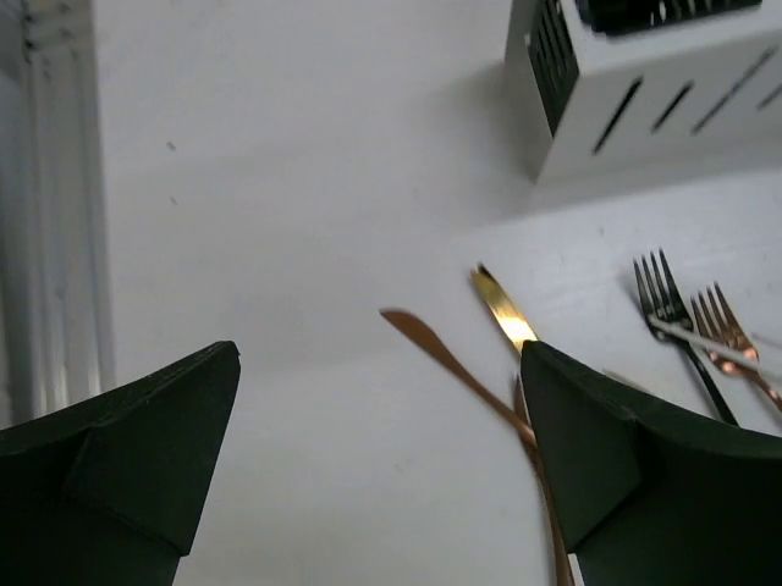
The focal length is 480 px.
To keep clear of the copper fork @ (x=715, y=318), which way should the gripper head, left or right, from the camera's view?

left

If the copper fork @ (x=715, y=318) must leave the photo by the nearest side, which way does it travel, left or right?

right

